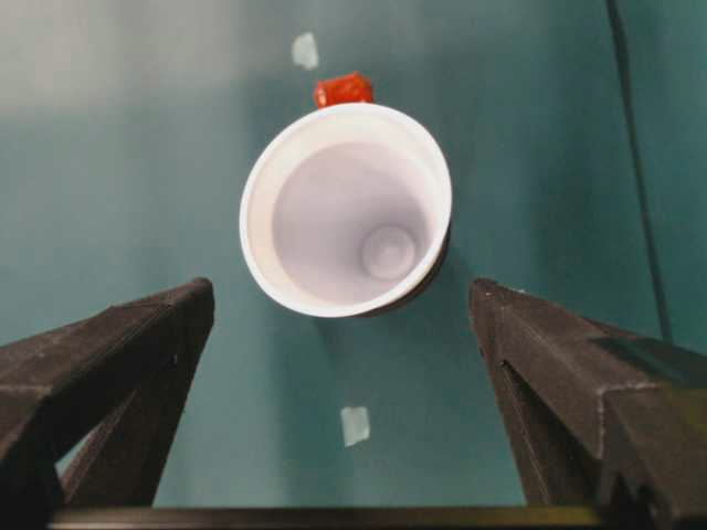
Please tell me whether the cup at pixel [348, 224] or the holder at pixel [422, 279] is farther from the camera. -> The cup, it's more distant.
How far into the scene is the point at [124, 45], counting from the camera, in inches? No need to be exact. -> Maybe 13 inches.
The point at [210, 30] — depth, in inches? No need to be exact. -> I'd say 13 inches.
Please report the distance between the lens and the point at [387, 215]. Measure in inches. No need to be exact. -> Looks like 12 inches.
Give me the range from the camera to the point at [171, 390]. Measure in inches. No need to be exact. -> Around 4 inches.
What depth does the camera see the point at [672, 321] at, in inches? No need to be exact. -> 13 inches.
Tell me the distance from the camera to the point at [109, 487]. Measure in inches. No need to be exact. -> The depth is 4 inches.
For the log: distance between the cup at pixel [348, 224] and the holder at pixel [422, 279], in inches? No need to be exact. -> Around 3 inches.
